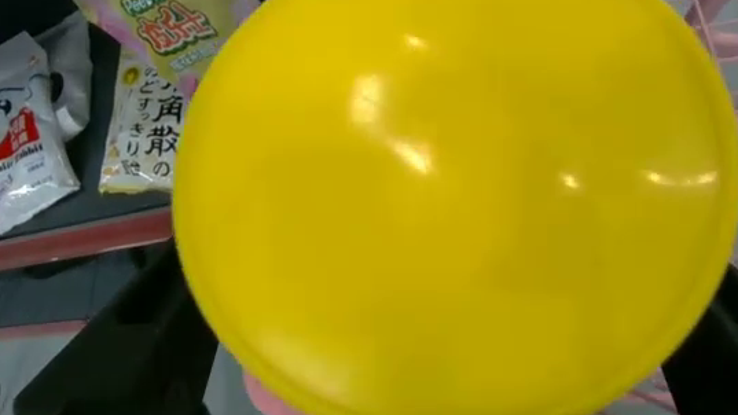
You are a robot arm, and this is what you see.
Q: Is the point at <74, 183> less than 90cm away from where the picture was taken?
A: yes
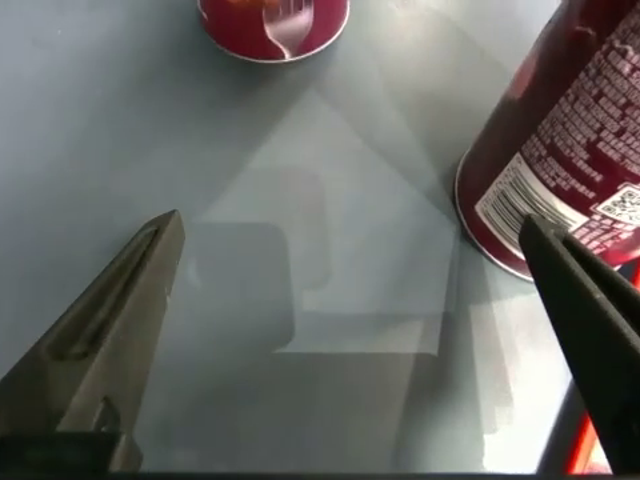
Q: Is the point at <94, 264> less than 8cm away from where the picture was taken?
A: no
